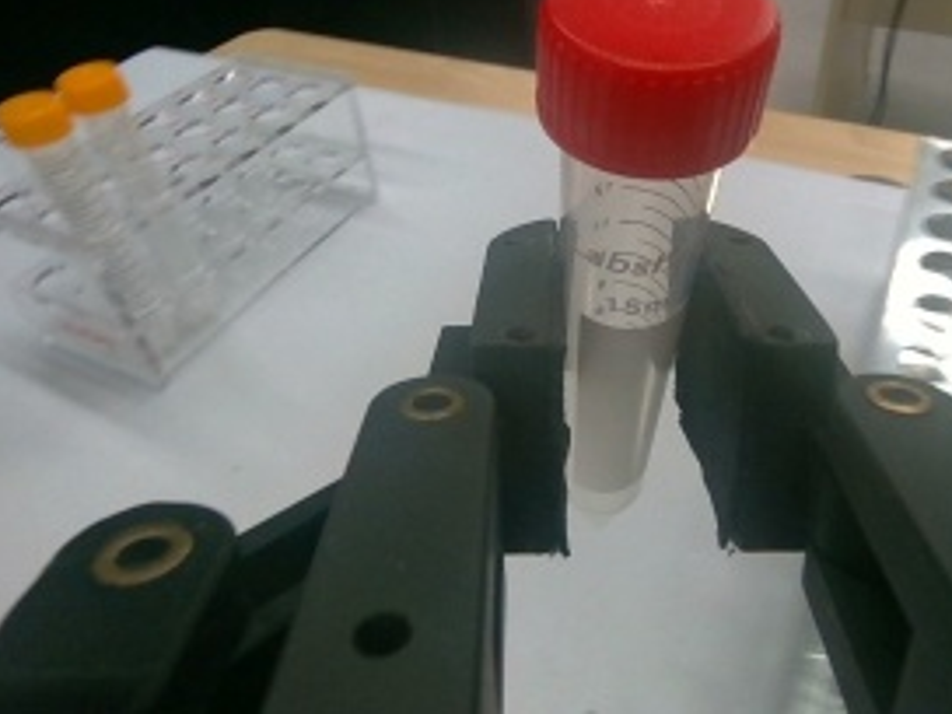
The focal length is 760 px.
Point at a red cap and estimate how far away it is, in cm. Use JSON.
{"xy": [656, 29], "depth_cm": 6.1}
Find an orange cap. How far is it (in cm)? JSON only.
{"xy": [33, 120], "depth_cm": 24.8}
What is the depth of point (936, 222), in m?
0.257
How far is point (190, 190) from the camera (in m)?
0.306
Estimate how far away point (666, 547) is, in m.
0.250
